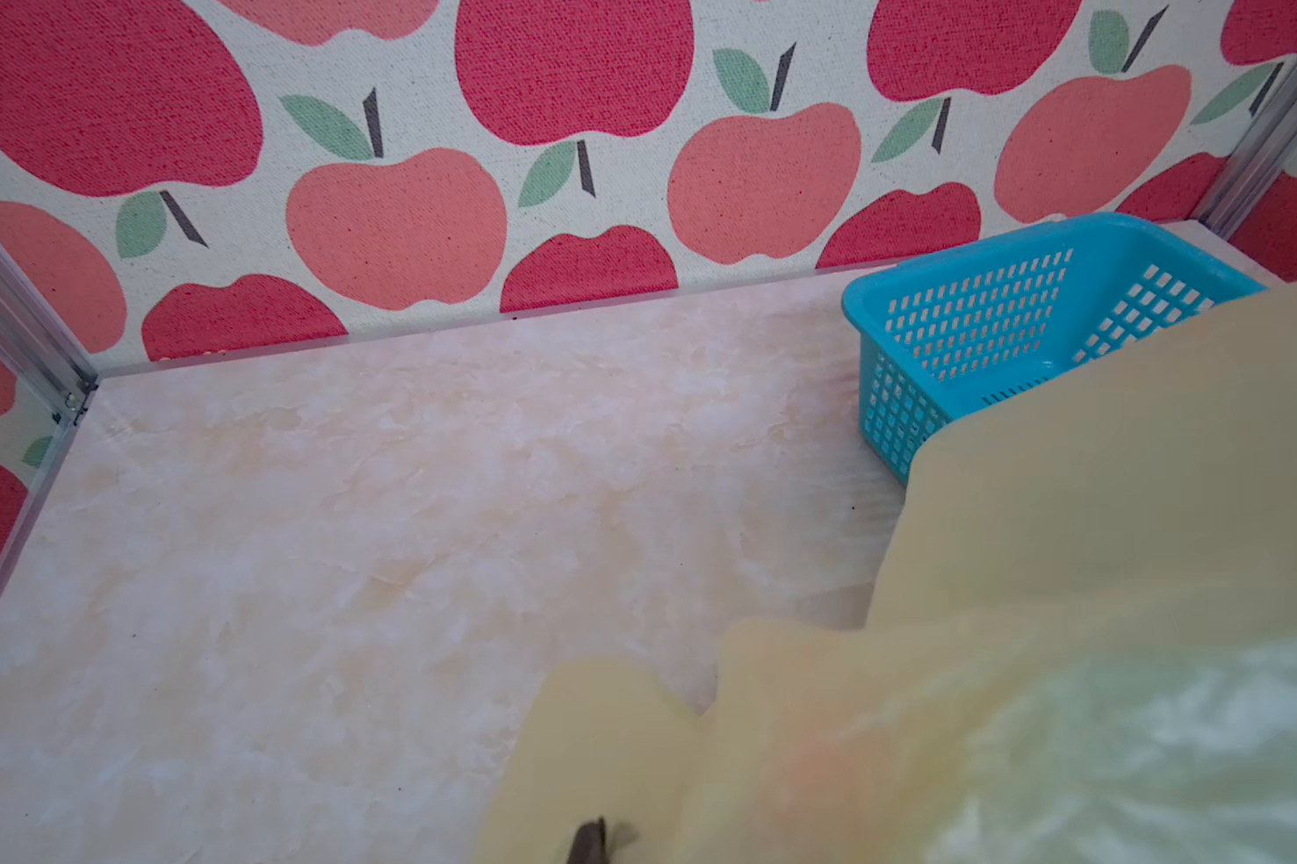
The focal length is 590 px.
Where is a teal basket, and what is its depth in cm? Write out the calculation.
Pixel: (983, 318)
Endpoints: (860, 392), (1161, 229)
Apparent size = √((1161 − 860)² + (392 − 229)²) = 342 px
Real size ≈ 25.5 cm
Distance = focal length × real size / apparent size = 590 × 25.5 / 342 = 44.0 cm
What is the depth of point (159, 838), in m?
0.315
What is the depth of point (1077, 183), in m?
0.621
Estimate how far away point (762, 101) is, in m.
0.510
